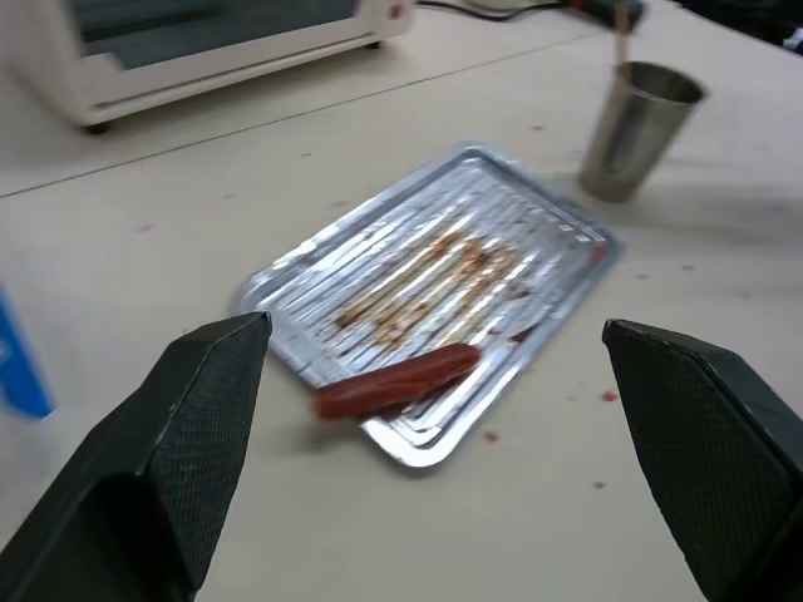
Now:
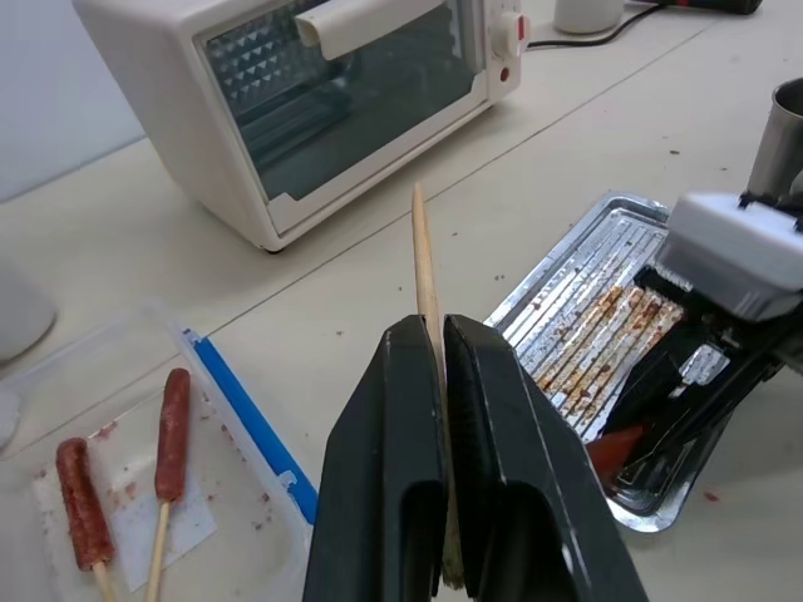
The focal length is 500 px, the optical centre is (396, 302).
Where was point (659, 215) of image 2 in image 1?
[511, 171]
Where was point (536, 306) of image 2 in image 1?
[368, 235]
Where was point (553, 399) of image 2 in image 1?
[361, 328]
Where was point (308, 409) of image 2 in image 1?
[79, 300]
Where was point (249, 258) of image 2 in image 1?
[57, 134]
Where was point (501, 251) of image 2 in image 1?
[349, 179]
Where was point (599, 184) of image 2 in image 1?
[463, 139]
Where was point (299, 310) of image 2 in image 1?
[103, 197]
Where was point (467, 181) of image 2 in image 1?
[333, 108]
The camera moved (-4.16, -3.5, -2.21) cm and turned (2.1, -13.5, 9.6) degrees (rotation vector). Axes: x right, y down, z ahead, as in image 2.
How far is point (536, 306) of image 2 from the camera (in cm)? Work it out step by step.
Same point in image 1: (368, 235)
Lens distortion: small
Without the rotation = (368, 235) rotated by (-2.1, 13.5, -9.6) degrees = (477, 249)
Shift in x = 477 - 536 = -59 px
Pixels from centre = 477 - 396 = 81 px
Depth = (focal length × move right - pixels from centre × move ahead) / shift = (500 × (-4.16) - 81 × (-2.21)) / (-59) = (-2080 - (-179.01)) / (-59) = -1900.99 / (-59) = 32.2 cm
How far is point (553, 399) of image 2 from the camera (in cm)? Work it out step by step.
Same point in image 1: (361, 328)
Lens distortion: small
Without the rotation = (361, 328) rotated by (-2.1, 13.5, -9.6) degrees = (486, 342)
Shift in x = 486 - 553 = -67 px
Pixels from centre = 486 - 396 = 90 px
Depth = (focal length × move right - pixels from centre × move ahead) / shift = (500 × (-4.16) - 90 × (-2.21)) / (-67) = (-2080 - (-198.9)) / (-67) = -1881.1 / (-67) = 28.1 cm
